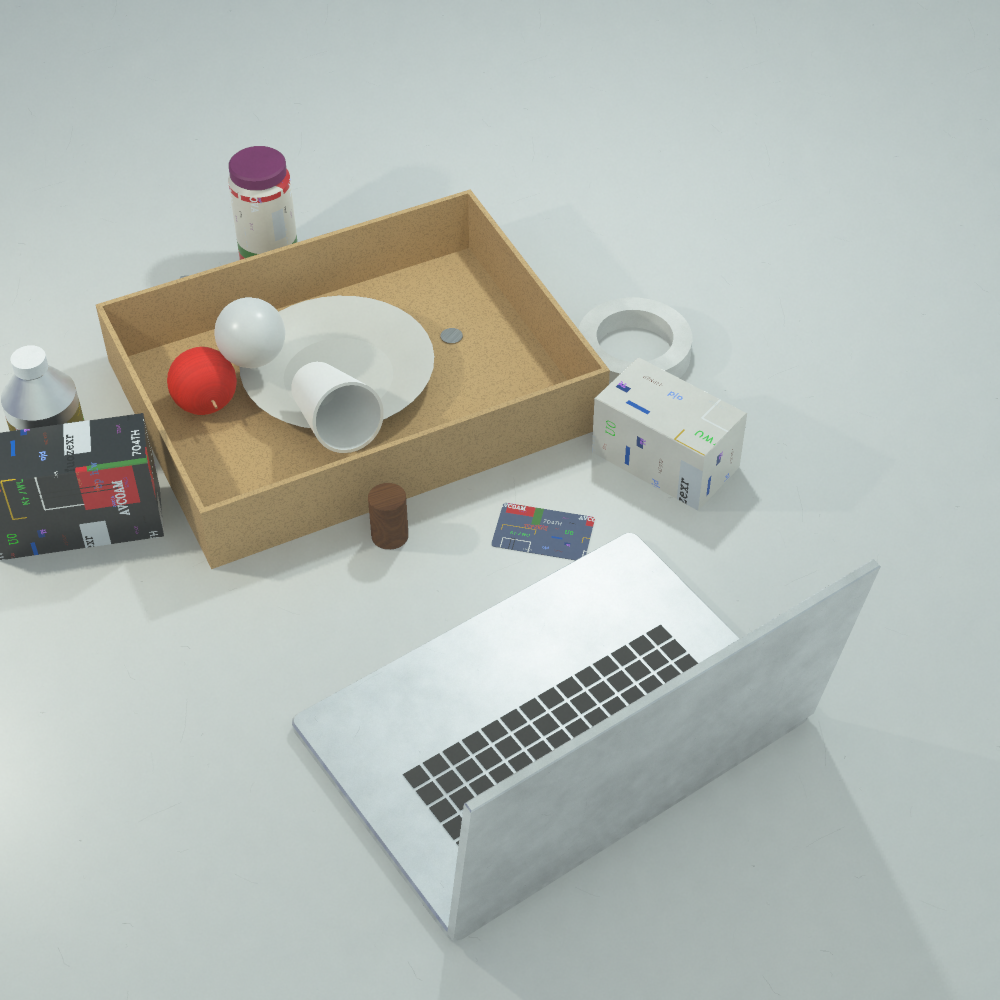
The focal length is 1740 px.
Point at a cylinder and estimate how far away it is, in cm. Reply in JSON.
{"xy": [388, 516], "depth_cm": 153.2}
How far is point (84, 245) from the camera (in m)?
1.85
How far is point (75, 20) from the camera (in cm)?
213.9
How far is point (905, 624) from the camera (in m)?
1.51
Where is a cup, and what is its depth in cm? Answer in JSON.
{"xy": [340, 410], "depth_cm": 164.4}
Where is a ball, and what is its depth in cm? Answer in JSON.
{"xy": [250, 332], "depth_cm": 162.0}
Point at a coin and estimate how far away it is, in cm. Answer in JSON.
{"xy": [451, 336], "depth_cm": 174.7}
